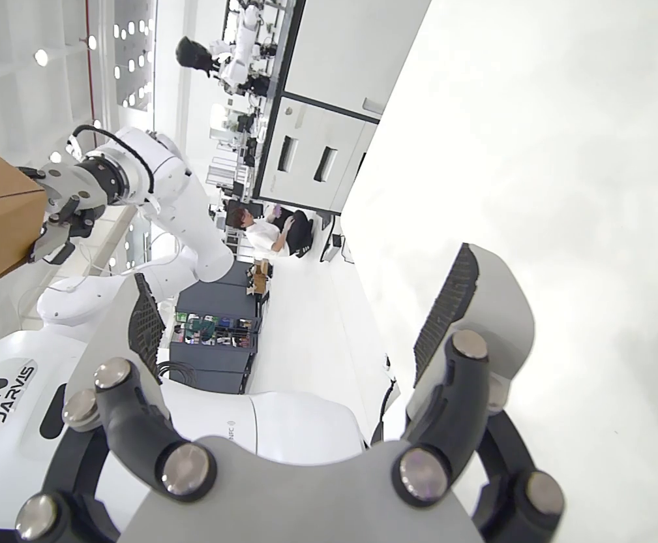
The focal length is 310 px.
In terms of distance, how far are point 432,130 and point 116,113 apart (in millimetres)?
7322

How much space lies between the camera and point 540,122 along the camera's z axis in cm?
33.5

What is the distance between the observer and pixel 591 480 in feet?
0.800

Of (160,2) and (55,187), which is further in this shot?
(160,2)

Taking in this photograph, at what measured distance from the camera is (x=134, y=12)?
16.214ft

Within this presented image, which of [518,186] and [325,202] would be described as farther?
[325,202]

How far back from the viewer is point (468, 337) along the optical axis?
0.078 m

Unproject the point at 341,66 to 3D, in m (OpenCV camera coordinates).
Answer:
(0.026, -0.571, 0.845)

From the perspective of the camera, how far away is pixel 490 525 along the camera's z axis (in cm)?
7.1

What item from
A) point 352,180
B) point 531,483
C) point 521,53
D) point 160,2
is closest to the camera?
point 531,483

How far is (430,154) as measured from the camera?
1.679 feet

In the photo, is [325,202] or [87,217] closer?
[87,217]

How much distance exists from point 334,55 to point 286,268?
398.8cm

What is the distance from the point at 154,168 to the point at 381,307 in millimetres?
438

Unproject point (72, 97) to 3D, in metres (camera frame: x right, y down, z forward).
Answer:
(-4.437, -2.987, 4.757)

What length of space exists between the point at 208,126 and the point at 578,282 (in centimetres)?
674.9

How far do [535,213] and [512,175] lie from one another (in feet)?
0.196

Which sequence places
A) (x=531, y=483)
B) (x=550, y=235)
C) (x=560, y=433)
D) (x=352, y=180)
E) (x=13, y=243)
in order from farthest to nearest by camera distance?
(x=352, y=180) > (x=550, y=235) > (x=560, y=433) > (x=13, y=243) > (x=531, y=483)

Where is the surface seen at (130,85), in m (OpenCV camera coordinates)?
(-3.881, -3.583, 5.497)

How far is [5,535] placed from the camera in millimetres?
266

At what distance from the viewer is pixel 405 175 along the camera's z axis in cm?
57.2

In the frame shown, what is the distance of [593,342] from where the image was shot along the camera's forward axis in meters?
0.262

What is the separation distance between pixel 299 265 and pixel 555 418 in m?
3.821
